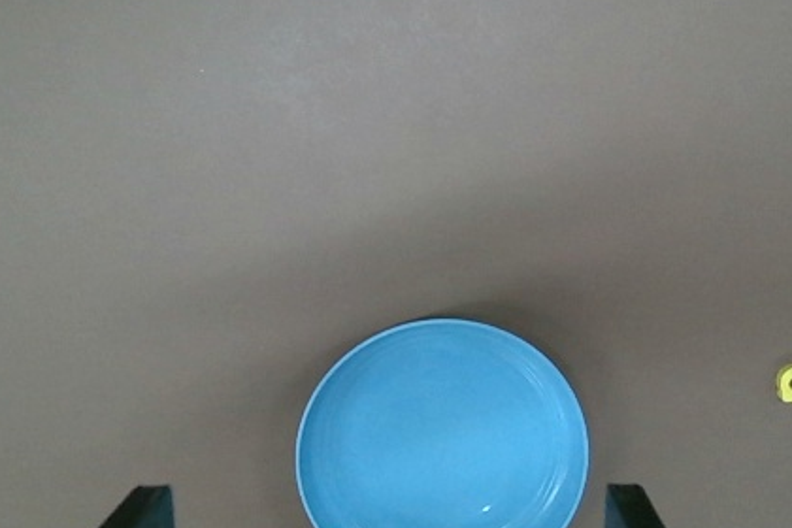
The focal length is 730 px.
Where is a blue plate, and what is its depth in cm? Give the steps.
Location: (442, 434)
Endpoints: (297, 456), (587, 456)
Size in pixels = 587 - 297 = 290 px
Real size ≈ 19.6 cm
Depth = focal length · real size / size in pixels = 730 · 19.6 / 290 = 49.3 cm
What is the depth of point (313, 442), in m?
0.494
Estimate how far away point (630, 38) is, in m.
0.485
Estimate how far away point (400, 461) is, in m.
0.510
